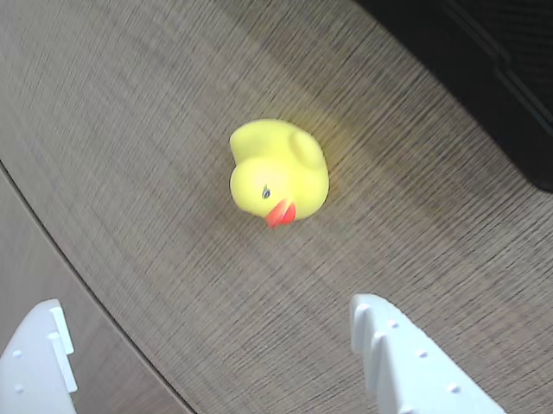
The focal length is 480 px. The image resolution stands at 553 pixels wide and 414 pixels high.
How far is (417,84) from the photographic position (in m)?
0.136

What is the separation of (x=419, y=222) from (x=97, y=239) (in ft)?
0.610

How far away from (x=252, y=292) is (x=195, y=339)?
61mm

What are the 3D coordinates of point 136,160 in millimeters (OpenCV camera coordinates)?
(-82, -20, 208)

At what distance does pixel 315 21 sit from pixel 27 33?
19.7cm

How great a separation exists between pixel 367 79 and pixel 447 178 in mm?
40

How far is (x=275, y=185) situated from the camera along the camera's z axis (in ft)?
0.478

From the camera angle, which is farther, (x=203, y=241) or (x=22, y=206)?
(x=22, y=206)

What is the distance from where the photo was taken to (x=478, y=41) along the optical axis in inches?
4.62

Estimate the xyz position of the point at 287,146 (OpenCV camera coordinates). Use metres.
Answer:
(-0.008, -0.018, 0.151)

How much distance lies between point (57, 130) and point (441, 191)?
0.210m

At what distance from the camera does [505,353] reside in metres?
0.157

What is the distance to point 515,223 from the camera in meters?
0.138

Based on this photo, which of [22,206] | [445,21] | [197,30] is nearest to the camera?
[445,21]

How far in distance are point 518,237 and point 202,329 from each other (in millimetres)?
164

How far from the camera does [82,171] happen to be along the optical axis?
0.233m

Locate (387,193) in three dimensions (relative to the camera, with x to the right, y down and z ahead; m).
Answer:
(0.025, -0.004, 0.156)

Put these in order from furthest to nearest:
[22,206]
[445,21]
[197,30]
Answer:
[22,206] → [197,30] → [445,21]

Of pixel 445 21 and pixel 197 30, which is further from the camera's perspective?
pixel 197 30

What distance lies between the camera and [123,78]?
193mm

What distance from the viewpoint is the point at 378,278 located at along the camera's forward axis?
17.1cm

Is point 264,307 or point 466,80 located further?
point 264,307

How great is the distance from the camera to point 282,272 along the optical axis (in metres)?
0.191
